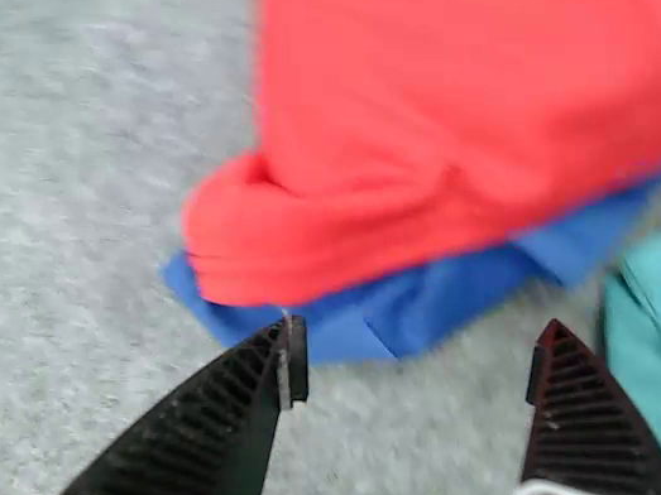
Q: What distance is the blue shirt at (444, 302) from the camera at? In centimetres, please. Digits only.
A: 20.5
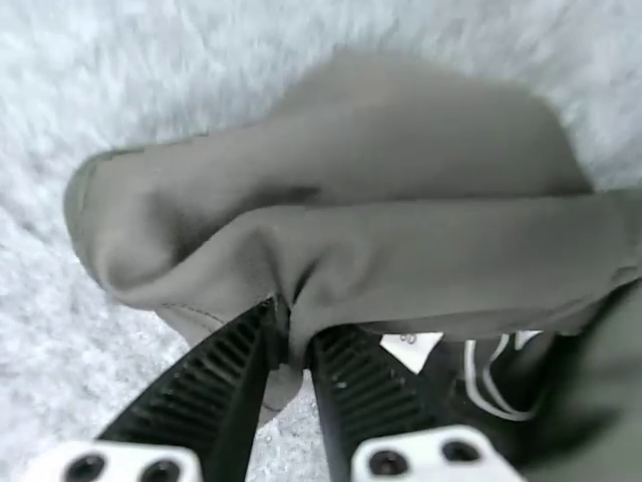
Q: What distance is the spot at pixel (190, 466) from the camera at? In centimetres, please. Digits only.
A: 7.1
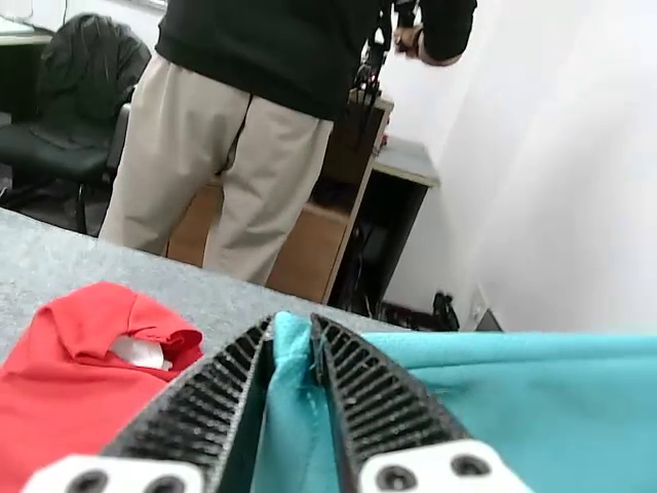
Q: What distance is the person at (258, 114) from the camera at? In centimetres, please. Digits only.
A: 77.9
